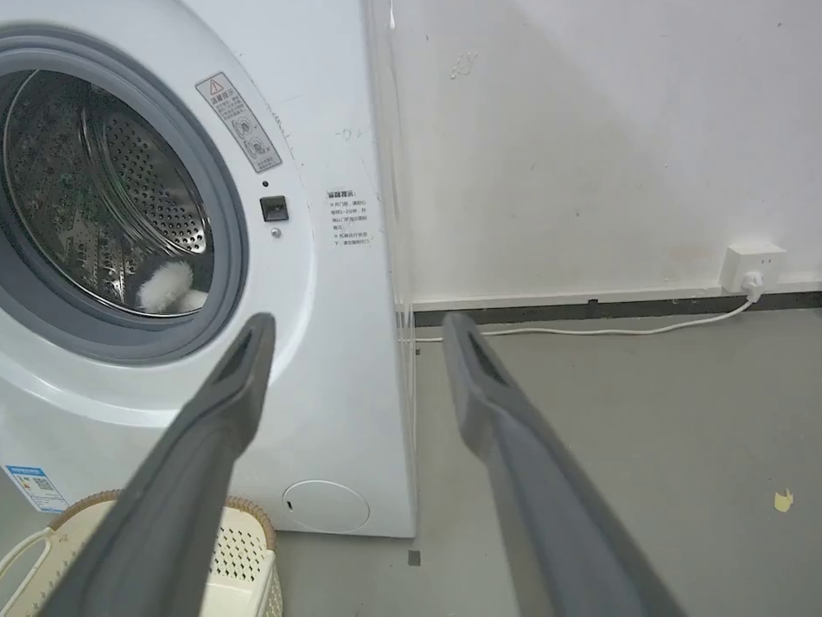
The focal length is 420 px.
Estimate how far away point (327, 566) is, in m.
0.629
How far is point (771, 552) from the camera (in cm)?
54.5
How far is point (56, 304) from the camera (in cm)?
56.7
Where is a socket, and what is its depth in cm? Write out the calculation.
Location: (750, 256)
Edges: (721, 268), (783, 266)
Size in the image = √((783 - 721)² + (268 - 266)²) = 62 px
True size ≈ 11.9 cm
Distance from the camera = focal length · true size / size in the image = 420 · 11.9 / 62 = 80.6 cm
